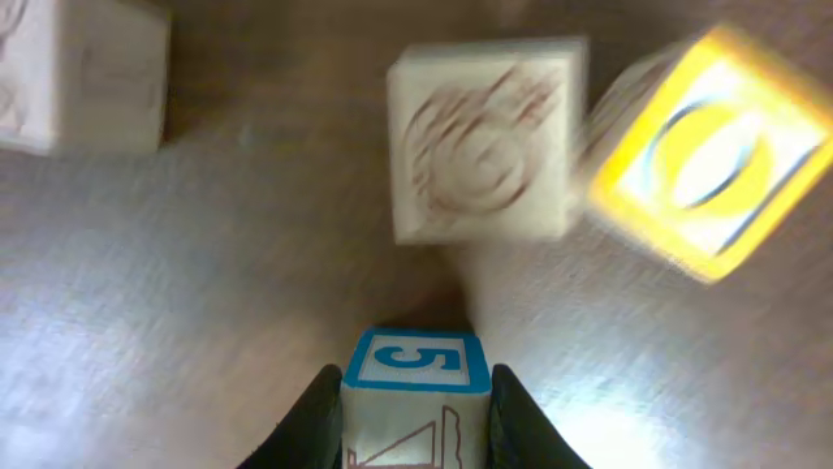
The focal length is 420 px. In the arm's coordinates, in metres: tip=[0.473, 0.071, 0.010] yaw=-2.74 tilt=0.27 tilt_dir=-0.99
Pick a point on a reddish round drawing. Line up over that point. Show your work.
Reddish round drawing: at (484, 136)
Spot straight below the gripper: (411, 388)
Gap right in the picture ≈ 0.013 m
Gap up in the picture ≈ 0.054 m
Picture right, in the arm's axes = (cos(yaw), sin(yaw)) = (cos(-2.74), sin(-2.74)) = (-0.920, -0.391)
Picture up, in the arm's axes = (-sin(yaw), cos(yaw)) = (0.391, -0.920)
Move = gap right × picture right + gap up × picture up = 0.013 × (-0.920, -0.391) + 0.054 × (0.391, -0.920) = (0.009, -0.055) m
New position = tip + move = (0.473, 0.071) + (0.009, -0.055) = (0.482, 0.016) m
Distance to move = √(0.009² + (-0.055)²) = 0.056 m
Lined up before moving (within 0.02 m)? 0.056 ≥ 0.02, so no
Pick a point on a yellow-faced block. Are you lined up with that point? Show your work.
Yellow-faced block: at (710, 150)
Spot straight below the gripper: (411, 388)
Gap right in the picture ≈ 0.050 m
Gap up in the picture ≈ 0.052 m
Picture right, in the arm's axes = (cos(yaw), sin(yaw)) = (cos(-2.74), sin(-2.74)) = (-0.920, -0.391)
Picture up, in the arm's axes = (-sin(yaw), cos(yaw)) = (0.391, -0.920)
Move = gap right × picture right + gap up × picture up = 0.050 × (-0.920, -0.391) + 0.052 × (0.391, -0.920) = (-0.026, -0.067) m
New position = tip + move = (0.473, 0.071) + (-0.026, -0.067) = (0.447, 0.004) m
Distance to move = √((-0.026)² + (-0.067)²) = 0.072 m
Lined up (within 0.02 m)? 0.072 ≥ 0.02, so no
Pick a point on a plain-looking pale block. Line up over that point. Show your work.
Plain-looking pale block: at (78, 71)
Spot straight below the gripper: (411, 388)
Gap right in the picture ≈ -0.062 m
Gap up in the picture ≈ 0.066 m
Picture right, in the arm's axes = (cos(yaw), sin(yaw)) = (cos(-2.74), sin(-2.74)) = (-0.920, -0.391)
Picture up, in the arm's axes = (-sin(yaw), cos(yaw)) = (0.391, -0.920)
Move = gap right × picture right + gap up × picture up = -0.062 × (-0.920, -0.391) + 0.066 × (0.391, -0.920) = (0.083, -0.036) m
New position = tip + move = (0.473, 0.071) + (0.083, -0.036) = (0.556, 0.035) m
Distance to move = √(0.083² + (-0.036)²) = 0.090 m
Lined up before moving (within 0.02 m)? 0.090 ≥ 0.02, so no
